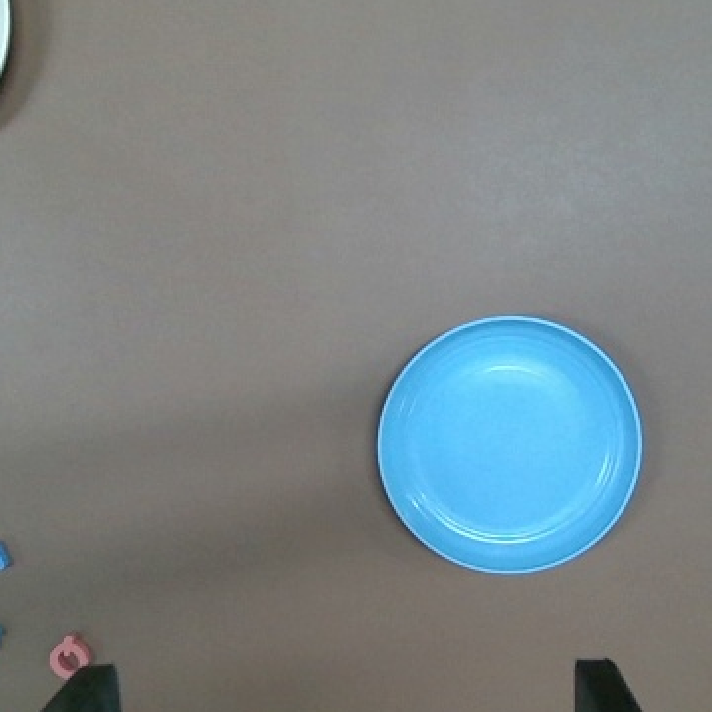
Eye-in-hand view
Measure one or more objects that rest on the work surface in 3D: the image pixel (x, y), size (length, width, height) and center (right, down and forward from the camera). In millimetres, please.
blue plate: [510, 444]; [192, 192, 19]; [117, 70, 584] mm

